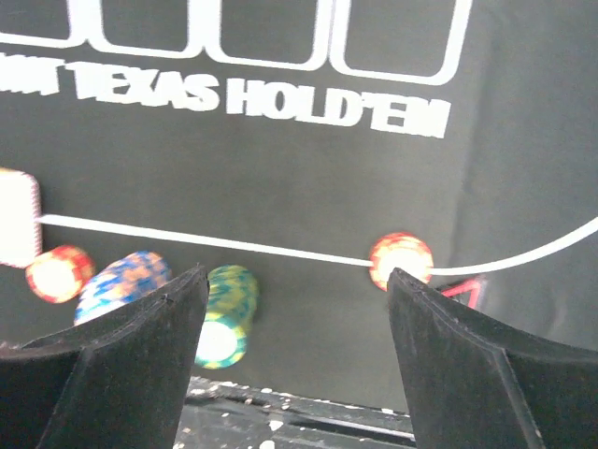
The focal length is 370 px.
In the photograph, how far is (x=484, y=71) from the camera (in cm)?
21.8

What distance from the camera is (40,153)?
0.268 m

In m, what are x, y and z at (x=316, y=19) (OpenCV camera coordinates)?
(0.010, -0.126, 0.220)

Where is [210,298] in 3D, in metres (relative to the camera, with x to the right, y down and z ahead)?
(-0.057, 0.045, 0.234)

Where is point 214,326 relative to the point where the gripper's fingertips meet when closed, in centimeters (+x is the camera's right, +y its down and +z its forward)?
(-5.0, 3.9, 7.1)

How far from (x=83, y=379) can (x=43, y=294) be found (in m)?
0.276

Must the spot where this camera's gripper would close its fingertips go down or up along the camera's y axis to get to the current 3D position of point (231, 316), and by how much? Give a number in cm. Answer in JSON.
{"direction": "down", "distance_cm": 3.4}

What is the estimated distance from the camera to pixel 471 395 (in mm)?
76

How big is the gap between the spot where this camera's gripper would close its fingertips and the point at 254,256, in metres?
0.131

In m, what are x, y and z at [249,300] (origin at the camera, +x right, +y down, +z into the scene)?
(-0.035, 0.051, 0.258)

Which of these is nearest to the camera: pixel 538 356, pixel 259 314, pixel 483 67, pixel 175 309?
pixel 538 356

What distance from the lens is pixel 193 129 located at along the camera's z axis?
25.0 cm

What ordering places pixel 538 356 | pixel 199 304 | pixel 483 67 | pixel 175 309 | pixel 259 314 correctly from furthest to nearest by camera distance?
pixel 259 314 → pixel 483 67 → pixel 199 304 → pixel 175 309 → pixel 538 356

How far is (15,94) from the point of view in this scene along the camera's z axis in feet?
0.839

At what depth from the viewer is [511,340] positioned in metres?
0.076

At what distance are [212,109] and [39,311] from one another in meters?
0.239

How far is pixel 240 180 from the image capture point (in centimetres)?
25.8

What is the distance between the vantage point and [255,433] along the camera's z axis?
0.341m

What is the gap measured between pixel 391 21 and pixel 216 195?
15.9 centimetres

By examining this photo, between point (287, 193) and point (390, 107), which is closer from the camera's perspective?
point (390, 107)

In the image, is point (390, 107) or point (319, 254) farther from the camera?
point (319, 254)

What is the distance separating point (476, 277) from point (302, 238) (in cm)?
12.8

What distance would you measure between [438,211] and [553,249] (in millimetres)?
83

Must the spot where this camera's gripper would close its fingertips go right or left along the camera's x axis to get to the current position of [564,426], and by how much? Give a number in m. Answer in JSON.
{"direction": "right", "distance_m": 0.041}

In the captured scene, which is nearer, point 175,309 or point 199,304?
point 175,309

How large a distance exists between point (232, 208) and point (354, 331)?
0.135 metres

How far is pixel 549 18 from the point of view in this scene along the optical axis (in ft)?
0.676
